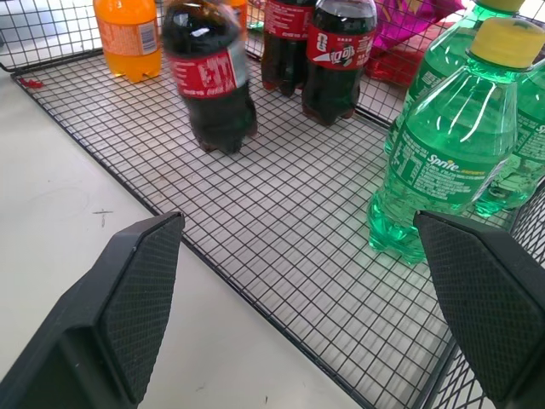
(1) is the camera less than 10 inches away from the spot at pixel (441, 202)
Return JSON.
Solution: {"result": true}
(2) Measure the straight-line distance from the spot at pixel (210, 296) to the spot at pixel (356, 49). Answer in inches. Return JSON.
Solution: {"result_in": 9.7}
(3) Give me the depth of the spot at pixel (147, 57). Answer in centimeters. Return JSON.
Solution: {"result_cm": 37.4}
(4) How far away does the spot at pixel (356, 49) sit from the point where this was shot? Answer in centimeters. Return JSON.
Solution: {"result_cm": 30.5}
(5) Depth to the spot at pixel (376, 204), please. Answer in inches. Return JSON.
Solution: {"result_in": 9.7}
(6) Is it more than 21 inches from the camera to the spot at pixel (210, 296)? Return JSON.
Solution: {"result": false}
